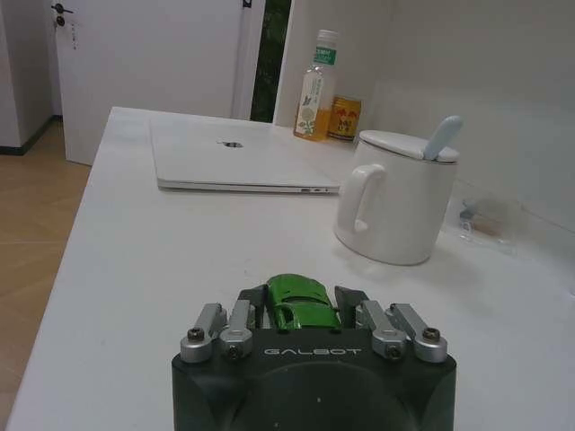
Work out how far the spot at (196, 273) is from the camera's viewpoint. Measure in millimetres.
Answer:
233
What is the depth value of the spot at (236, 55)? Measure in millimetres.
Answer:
1963
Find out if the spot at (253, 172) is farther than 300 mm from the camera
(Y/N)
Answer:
Y
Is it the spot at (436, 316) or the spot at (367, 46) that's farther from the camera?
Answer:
spot at (367, 46)
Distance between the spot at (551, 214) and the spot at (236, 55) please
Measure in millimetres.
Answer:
1856
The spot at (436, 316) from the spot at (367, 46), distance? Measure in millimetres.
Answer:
715
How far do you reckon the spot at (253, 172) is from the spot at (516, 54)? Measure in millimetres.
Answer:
437
